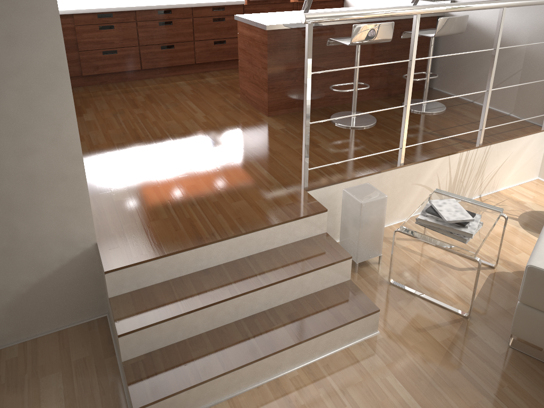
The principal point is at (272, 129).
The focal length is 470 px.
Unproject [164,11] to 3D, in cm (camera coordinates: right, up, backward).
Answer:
(-116, 127, -501)

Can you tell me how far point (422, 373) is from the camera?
84.2 inches

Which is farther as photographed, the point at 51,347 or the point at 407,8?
the point at 407,8

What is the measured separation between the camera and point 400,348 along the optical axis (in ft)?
7.46

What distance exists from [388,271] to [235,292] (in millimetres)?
1072

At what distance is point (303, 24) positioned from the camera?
3.88 m

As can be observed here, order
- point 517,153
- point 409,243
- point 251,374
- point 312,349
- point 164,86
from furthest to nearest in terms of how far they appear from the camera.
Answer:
point 164,86, point 517,153, point 409,243, point 312,349, point 251,374

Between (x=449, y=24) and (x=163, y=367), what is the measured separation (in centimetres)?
324

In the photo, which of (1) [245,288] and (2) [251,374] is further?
(1) [245,288]

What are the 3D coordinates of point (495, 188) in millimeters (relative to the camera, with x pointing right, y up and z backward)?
(1784, -469, -3715)

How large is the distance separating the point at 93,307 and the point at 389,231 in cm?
192

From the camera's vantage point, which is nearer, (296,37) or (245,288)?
(245,288)

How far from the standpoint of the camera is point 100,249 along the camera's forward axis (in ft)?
7.45

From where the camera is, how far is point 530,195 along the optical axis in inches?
144

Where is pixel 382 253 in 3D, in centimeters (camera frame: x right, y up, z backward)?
(71, -79, -298)

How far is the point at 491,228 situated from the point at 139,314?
73.4 inches

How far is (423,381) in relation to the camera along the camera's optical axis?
82.8 inches

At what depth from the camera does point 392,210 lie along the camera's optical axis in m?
3.25

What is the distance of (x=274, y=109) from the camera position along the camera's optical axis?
159 inches

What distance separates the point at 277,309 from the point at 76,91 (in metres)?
3.45

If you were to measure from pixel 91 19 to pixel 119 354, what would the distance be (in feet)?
11.7

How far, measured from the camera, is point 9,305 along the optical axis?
223 cm

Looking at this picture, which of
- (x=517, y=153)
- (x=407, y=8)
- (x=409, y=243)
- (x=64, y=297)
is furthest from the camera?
(x=517, y=153)
